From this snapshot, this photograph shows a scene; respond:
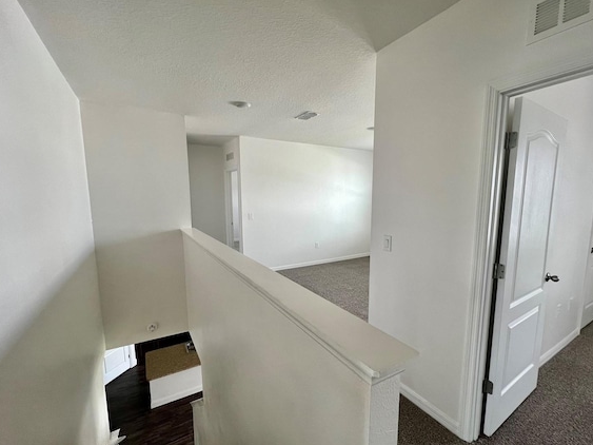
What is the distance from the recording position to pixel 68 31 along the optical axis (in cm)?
179

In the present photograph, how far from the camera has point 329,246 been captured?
6.07 meters

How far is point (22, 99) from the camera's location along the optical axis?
1.54 meters

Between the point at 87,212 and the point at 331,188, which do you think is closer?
the point at 87,212

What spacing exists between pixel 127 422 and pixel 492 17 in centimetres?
579

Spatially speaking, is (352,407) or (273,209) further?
(273,209)

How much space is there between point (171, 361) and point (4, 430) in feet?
12.5

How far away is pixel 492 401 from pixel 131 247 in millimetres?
3746

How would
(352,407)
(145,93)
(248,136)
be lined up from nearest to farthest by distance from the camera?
(352,407), (145,93), (248,136)

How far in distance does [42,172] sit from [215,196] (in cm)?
451

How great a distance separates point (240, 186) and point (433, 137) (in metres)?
3.94

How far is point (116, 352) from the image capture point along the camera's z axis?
5104mm

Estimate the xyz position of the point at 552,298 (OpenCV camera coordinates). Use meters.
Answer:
(2.22, 0.66, 2.17)

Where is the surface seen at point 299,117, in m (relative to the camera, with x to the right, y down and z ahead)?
(0.06, -1.37, 3.60)

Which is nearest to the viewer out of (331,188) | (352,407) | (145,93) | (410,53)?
(352,407)

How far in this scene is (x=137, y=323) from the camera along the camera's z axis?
353cm

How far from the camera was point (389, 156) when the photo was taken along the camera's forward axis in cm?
188

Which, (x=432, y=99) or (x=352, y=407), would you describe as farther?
(x=432, y=99)

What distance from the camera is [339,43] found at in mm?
1822

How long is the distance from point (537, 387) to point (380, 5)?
2.83m

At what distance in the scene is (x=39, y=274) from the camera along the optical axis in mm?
1591

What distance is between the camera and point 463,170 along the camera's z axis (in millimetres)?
1434

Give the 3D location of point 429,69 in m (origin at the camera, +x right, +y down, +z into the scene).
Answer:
(0.79, -0.90, 1.58)
